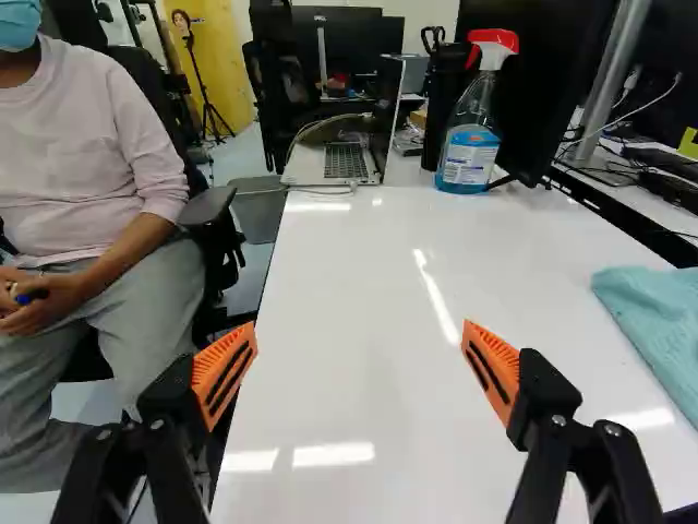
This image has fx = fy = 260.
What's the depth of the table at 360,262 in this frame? Looks like 36.9 centimetres.
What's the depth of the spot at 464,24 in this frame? Looks like 64.4 centimetres.
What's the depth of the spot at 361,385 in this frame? Looks like 23.0 centimetres.
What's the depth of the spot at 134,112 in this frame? Looks like 52.9 centimetres.
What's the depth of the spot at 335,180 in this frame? Looks like 57.7 centimetres.
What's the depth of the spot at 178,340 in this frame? Looks like 52.0 centimetres.
